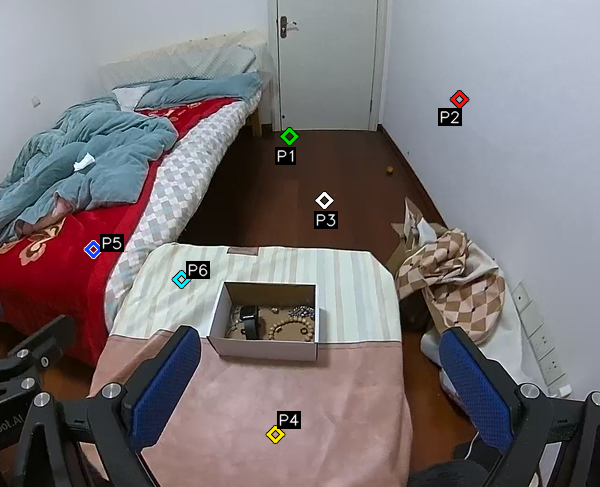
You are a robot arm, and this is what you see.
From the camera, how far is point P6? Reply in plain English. Somewhere near 61.0 cm.
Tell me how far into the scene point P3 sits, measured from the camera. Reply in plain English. Point P3 sits about 162.0 cm away.
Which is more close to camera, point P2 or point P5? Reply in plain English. It looks like point P5 is nearer.
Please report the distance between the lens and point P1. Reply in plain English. Its depth is about 234.0 cm.
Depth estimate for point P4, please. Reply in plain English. 37.6 cm.
